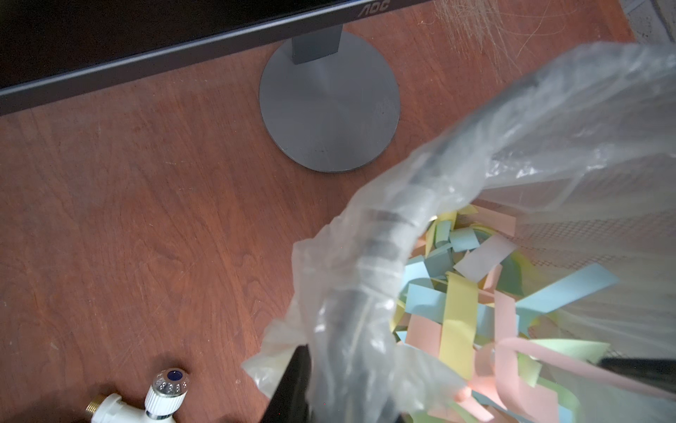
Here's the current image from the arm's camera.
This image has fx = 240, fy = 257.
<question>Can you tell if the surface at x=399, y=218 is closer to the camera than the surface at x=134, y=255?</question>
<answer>yes</answer>
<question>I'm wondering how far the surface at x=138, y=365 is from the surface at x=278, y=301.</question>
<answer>approximately 17.0 cm</answer>
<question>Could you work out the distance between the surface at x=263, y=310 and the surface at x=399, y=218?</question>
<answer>approximately 27.7 cm</answer>
